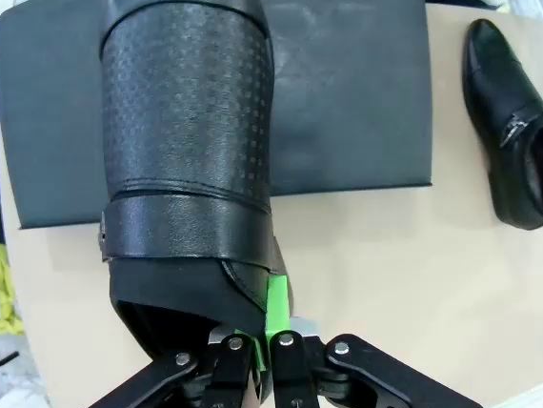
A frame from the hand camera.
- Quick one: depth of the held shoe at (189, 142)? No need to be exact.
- ~4 inches
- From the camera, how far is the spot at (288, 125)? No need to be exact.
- ~12 inches
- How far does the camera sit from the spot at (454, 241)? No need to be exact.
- ~15 inches
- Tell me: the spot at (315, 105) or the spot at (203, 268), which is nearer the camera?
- The spot at (203, 268)
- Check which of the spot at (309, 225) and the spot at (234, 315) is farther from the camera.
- The spot at (309, 225)
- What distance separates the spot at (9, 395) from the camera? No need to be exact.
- ~50 inches
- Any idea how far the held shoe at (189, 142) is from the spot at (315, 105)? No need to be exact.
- ~8 inches
